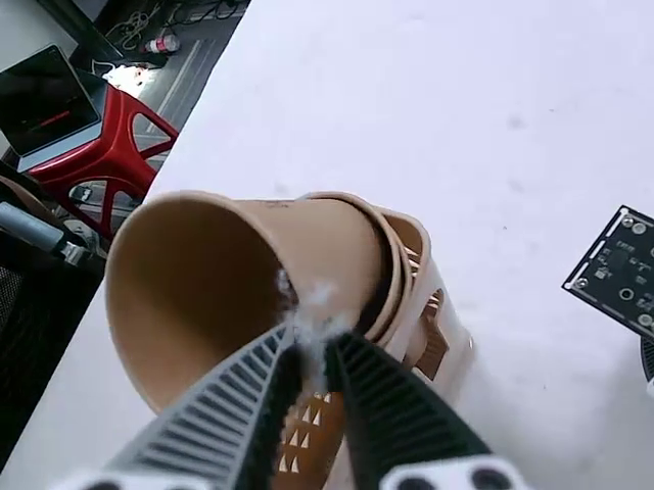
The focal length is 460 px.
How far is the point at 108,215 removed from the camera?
4.912 ft

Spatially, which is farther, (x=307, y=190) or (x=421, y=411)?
(x=307, y=190)

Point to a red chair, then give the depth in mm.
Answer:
(97, 143), 1139 mm

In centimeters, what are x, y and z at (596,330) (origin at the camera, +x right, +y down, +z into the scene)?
(17.2, 5.4, 29.6)

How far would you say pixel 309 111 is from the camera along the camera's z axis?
1.554 feet

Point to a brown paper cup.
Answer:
[204,285]

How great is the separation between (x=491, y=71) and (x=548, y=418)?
29.1 cm

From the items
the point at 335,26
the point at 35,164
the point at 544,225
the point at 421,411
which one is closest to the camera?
the point at 421,411

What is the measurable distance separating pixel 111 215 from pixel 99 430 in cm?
141.3

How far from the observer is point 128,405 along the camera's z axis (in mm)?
396

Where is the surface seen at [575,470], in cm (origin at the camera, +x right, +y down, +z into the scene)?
(14.4, 13.0, 26.7)

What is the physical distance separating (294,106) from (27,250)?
0.421 metres

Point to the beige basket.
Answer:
(433, 342)

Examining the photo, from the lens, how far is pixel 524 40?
414mm

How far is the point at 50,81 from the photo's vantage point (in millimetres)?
1133

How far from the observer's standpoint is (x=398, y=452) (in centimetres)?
8.8

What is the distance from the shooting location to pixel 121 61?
7.044ft

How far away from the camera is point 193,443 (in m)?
0.087

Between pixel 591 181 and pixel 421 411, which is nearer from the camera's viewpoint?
pixel 421 411

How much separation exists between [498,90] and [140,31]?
227.2 centimetres
